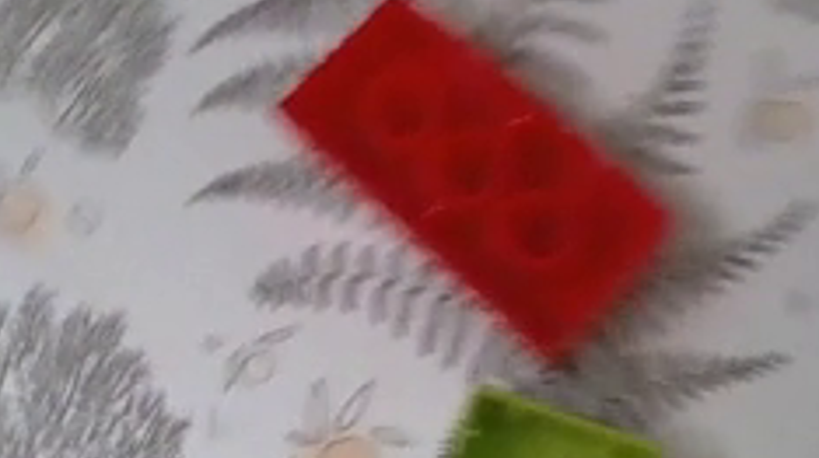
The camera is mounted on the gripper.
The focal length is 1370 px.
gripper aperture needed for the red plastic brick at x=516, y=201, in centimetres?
Maybe 3.1 centimetres.
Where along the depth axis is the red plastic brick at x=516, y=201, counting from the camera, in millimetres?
It's roughly 227 millimetres from the lens.
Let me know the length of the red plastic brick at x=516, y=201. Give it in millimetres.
It's 64 millimetres long.
